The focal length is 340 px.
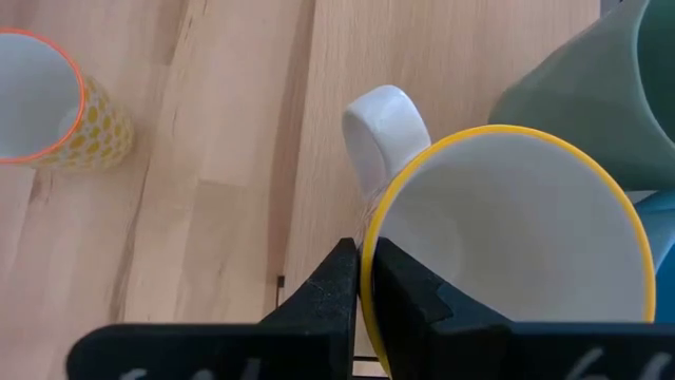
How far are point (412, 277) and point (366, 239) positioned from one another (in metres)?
0.019

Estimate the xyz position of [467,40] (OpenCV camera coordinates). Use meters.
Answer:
(0.088, -0.099, 0.222)

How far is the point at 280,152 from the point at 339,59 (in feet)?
0.506

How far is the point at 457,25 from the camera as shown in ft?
0.727

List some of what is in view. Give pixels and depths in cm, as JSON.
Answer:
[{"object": "white handle", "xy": [384, 126], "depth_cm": 11.4}]

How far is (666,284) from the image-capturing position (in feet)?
0.552

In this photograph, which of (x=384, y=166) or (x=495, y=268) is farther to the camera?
(x=495, y=268)

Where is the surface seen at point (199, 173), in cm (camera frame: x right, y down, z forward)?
(-12.8, -1.8, 32.8)

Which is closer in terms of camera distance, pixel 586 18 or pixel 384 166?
pixel 384 166

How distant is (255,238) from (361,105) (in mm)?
242

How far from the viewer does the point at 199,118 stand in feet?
1.089

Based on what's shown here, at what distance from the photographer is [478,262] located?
0.147 metres

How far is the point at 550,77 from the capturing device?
0.562 ft

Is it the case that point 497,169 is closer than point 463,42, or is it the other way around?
point 497,169

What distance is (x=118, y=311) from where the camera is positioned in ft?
1.001

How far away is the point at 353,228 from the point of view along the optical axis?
0.658ft

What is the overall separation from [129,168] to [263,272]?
159 millimetres

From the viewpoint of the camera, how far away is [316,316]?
60mm
